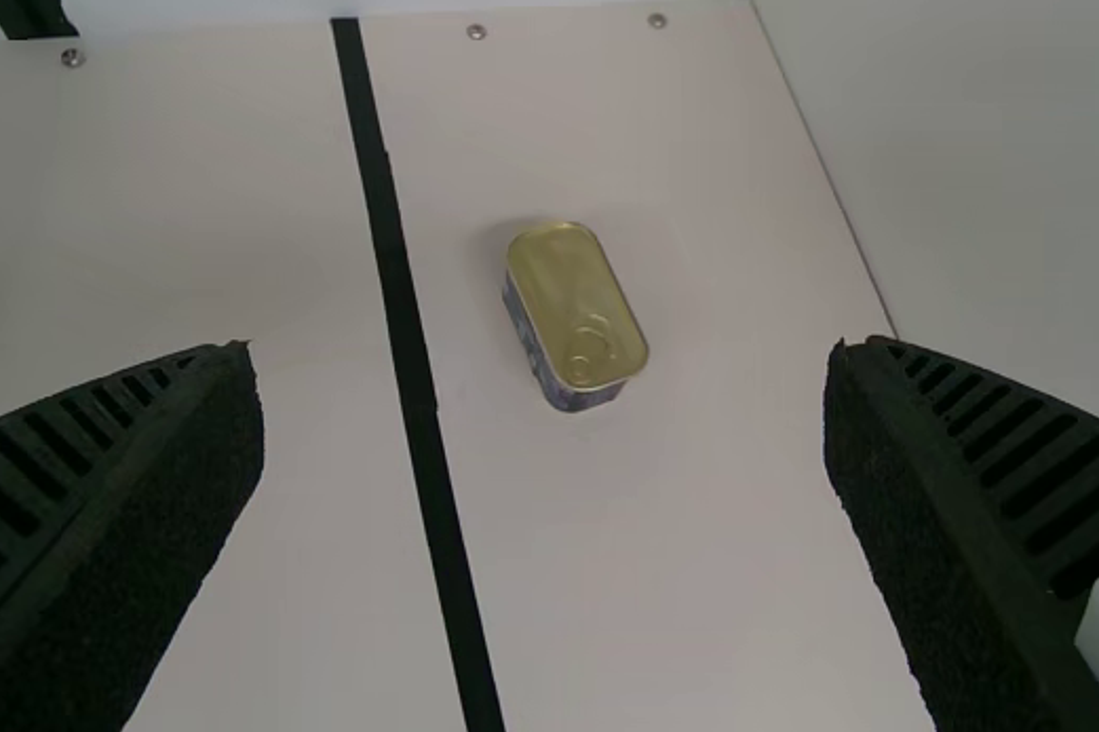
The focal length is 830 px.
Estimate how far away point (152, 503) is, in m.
0.086
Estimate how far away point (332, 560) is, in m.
0.420
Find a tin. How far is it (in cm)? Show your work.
Position in the image: (579, 311)
Endpoints: (530, 229), (609, 399)
Span in the image = √((609 − 530)² + (399 − 229)²) = 187 px
Physical span ≈ 10.6 cm
Distance from the camera = focal length × physical span ÷ span in the image = 830 × 10.6 ÷ 187 = 47.0 cm
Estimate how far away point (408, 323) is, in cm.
48.4
